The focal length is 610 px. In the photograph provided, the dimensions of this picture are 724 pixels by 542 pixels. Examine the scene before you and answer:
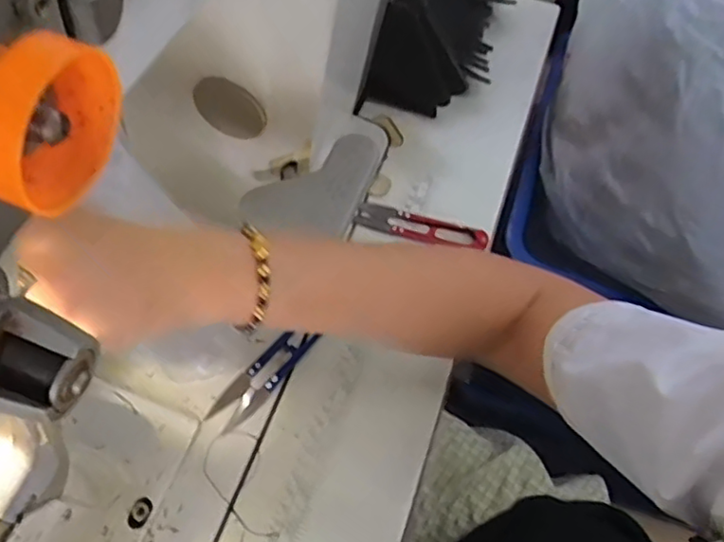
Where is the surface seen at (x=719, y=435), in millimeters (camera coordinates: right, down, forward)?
(141, 65, 240)

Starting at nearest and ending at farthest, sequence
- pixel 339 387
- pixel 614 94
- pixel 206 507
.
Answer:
pixel 206 507 → pixel 339 387 → pixel 614 94

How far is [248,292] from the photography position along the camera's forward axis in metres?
0.29

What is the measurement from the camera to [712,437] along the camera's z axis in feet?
0.80

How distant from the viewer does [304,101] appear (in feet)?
1.21

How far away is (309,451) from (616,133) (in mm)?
385

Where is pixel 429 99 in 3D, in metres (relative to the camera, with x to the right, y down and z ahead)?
(0.061, -0.154, 0.550)

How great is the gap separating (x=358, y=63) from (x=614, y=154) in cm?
24.4

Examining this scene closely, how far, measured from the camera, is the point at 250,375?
0.43m

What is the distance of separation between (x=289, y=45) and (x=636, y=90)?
1.100 ft

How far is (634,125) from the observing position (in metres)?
0.53

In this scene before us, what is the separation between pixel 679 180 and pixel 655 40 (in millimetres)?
112

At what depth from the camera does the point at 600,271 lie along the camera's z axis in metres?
0.62

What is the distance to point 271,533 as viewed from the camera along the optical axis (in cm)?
38.5

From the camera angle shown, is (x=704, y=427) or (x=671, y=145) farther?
(x=671, y=145)

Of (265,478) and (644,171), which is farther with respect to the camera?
(644,171)

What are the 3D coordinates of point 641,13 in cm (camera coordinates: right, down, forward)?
(23.6, -21.8, 51.6)

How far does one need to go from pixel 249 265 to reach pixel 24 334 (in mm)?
177

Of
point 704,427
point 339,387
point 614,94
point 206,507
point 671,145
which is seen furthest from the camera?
point 614,94

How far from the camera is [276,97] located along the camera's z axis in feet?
1.19

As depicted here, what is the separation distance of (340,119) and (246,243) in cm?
28.3

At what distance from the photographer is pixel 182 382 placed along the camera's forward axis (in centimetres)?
42.6

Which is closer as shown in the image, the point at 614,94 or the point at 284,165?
the point at 284,165
